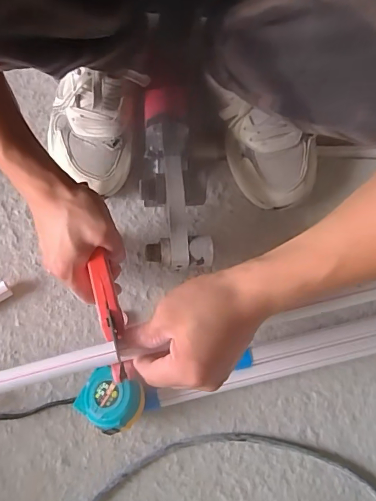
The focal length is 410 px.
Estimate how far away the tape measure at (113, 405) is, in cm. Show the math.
Opposite edges: (85, 382), (139, 417)
Actual size ≈ 6.9 cm
Size in the image = √((139 - 85)² + (417 - 382)²) = 64 px
Depth = focal length × actual size / size in the image = 410 × 6.9 / 64 = 44.2 cm
